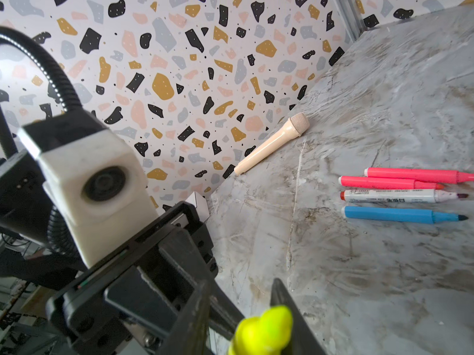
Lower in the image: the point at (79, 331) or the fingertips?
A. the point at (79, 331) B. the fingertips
A. the point at (79, 331)
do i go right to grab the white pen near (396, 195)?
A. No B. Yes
B. Yes
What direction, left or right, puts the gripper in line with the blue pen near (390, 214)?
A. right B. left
A. right
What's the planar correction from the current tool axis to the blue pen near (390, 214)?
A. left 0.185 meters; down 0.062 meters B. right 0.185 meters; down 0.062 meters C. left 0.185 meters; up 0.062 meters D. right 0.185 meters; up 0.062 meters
B. right 0.185 meters; down 0.062 meters
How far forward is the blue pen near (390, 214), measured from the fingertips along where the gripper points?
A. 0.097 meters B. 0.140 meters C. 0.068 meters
B. 0.140 meters
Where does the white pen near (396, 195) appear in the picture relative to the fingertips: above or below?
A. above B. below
A. above
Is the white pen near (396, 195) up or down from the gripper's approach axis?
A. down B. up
A. down
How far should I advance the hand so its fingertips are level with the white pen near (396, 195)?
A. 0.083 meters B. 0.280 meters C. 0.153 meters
C. 0.153 meters
